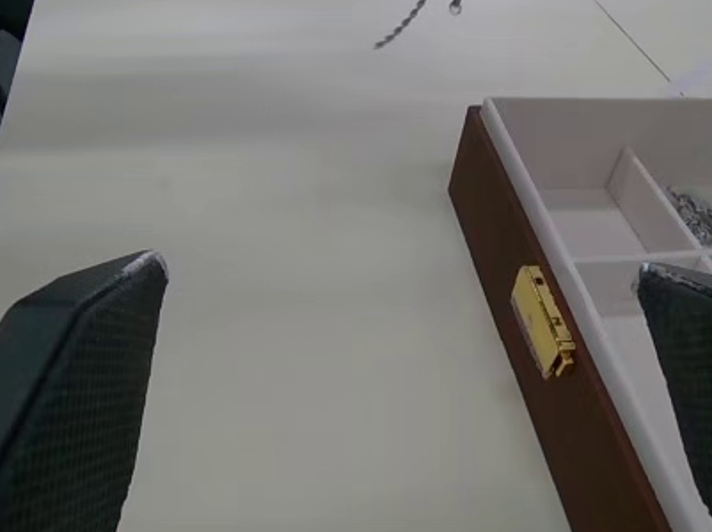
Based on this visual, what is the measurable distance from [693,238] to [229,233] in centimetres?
20.0

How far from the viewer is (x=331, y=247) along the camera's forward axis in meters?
0.31

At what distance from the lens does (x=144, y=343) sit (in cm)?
9.4

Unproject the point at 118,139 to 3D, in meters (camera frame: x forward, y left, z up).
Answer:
(0.344, 0.120, 0.064)

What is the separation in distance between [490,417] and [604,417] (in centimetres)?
5.8

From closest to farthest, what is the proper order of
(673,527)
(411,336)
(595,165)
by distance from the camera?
1. (673,527)
2. (411,336)
3. (595,165)

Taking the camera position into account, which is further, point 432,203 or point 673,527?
point 432,203

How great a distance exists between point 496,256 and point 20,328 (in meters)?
0.23

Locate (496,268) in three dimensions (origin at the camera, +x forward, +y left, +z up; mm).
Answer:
(283, -57, -1)

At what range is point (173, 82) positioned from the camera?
0.38 metres

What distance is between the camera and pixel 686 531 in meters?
0.18

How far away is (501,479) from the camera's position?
0.24 meters

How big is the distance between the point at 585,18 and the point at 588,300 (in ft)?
1.14

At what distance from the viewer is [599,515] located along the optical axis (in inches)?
8.40

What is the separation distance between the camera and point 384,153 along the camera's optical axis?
1.173 feet

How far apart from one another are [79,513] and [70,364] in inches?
0.61

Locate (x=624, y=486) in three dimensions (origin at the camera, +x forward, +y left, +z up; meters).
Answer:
(0.199, -0.075, -0.062)

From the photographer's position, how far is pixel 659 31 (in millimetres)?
493

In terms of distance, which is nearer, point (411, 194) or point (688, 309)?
point (688, 309)

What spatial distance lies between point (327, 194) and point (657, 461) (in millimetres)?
192

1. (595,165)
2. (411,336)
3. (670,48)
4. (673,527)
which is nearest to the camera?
(673,527)

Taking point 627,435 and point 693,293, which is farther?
point 627,435

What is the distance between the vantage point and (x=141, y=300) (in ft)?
0.30
